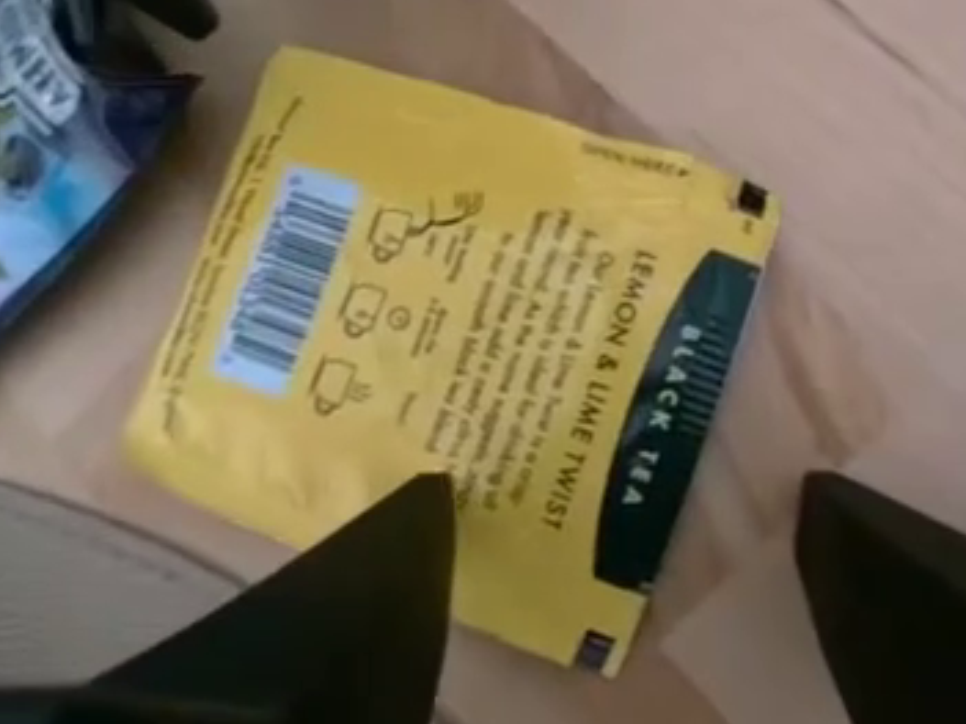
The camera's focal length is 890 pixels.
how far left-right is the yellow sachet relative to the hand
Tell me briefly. It comes to 2 cm to the left.
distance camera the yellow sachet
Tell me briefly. It's about 11 cm away.
